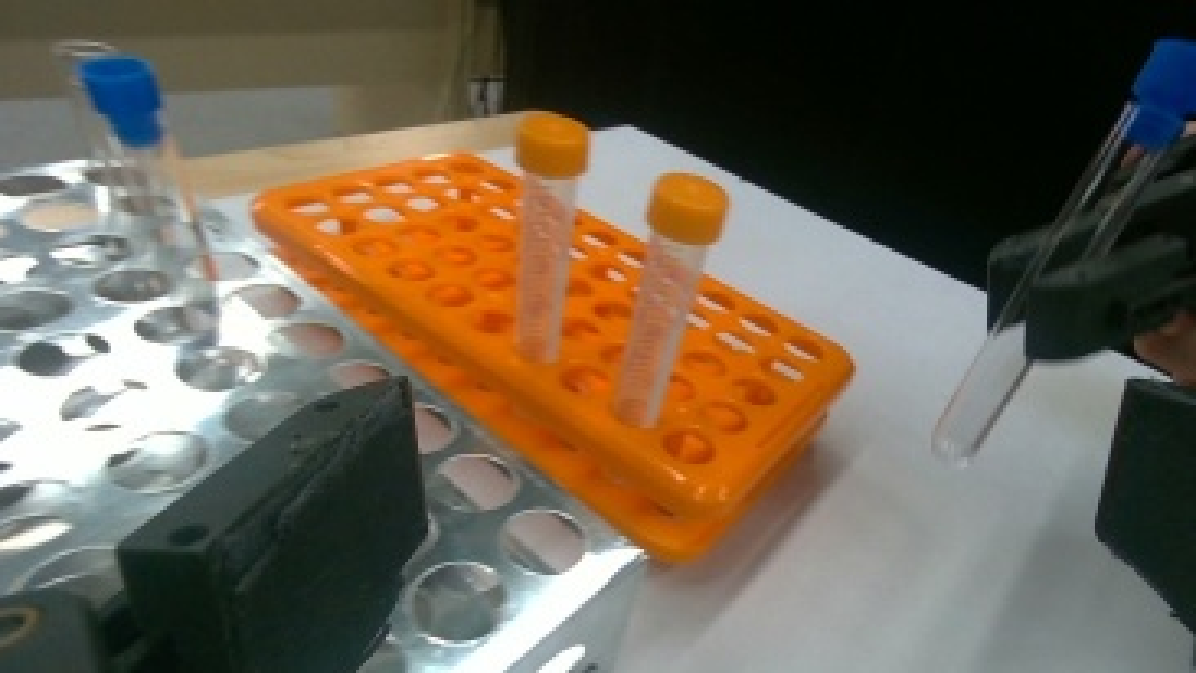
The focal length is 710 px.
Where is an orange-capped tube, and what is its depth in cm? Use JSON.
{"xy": [687, 207], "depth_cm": 18.4}
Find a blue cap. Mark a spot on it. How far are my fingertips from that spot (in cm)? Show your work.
Where the fingertips would meet: pixel (748, 404), depth: about 11.2 cm
Blue cap: pixel (122, 83), depth: about 18.3 cm
Forward = object depth - fingertip depth = 18.3 - 11.2 = 7.1 cm
Right of the fingertips: about -15.6 cm
Down from the fingertips: about -8.2 cm
Straight-line distance = sqrt(forward^2 + right^2 + down^2) = sqrt(7.1^2 + (-15.6)^2 + (-8.2)^2) = 19.0 cm
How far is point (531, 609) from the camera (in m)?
0.14
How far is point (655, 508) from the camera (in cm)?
23.8
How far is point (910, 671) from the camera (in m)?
0.24
